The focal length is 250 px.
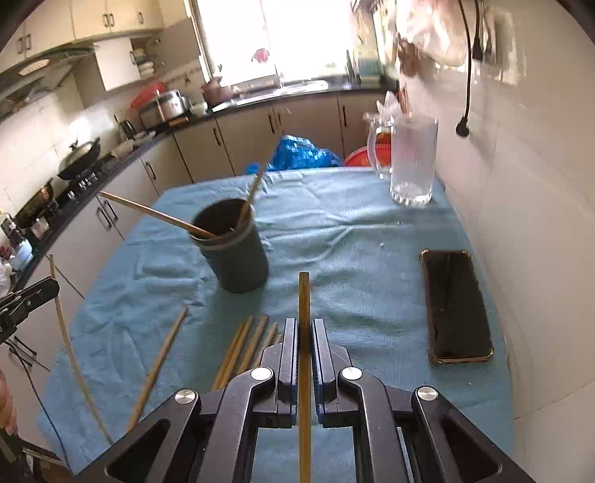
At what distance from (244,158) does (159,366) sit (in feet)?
4.788

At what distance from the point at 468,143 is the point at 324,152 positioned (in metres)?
0.446

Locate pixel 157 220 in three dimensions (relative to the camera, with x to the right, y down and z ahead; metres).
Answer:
(-0.339, -0.057, 0.524)

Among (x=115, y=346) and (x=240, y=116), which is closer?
(x=115, y=346)

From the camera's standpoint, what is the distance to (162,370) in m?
0.242

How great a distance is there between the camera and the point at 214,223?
30.3 cm

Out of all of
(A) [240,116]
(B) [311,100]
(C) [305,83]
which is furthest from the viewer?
(C) [305,83]

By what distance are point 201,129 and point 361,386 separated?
1.671 metres

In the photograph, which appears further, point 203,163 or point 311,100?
point 203,163

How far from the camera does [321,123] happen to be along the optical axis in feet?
4.236

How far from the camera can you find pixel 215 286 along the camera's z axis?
1.102ft

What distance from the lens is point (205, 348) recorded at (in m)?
0.263

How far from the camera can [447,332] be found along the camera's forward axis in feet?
0.712

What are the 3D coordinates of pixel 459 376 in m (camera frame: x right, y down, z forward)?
(0.169, 0.136, 0.183)

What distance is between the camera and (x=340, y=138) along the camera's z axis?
4.395 feet

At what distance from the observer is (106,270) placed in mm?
418

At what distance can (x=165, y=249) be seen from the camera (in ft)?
1.402

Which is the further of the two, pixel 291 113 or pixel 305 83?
pixel 305 83

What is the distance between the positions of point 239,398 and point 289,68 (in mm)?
2059

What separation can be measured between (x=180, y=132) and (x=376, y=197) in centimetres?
151.0

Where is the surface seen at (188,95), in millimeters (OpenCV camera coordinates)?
(-928, -1280, 1685)

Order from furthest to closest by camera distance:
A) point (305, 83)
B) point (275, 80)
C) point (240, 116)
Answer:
1. point (275, 80)
2. point (305, 83)
3. point (240, 116)

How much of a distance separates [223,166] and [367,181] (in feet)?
4.385
